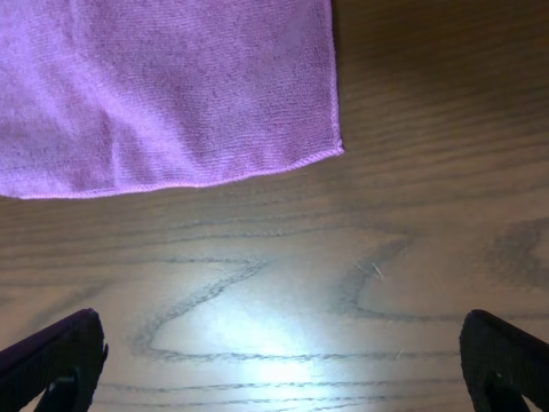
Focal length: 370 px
[request] Current distance from fingertips to the purple cloth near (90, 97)? Tell me briefly.
[reply] It measures 19.7 centimeters.
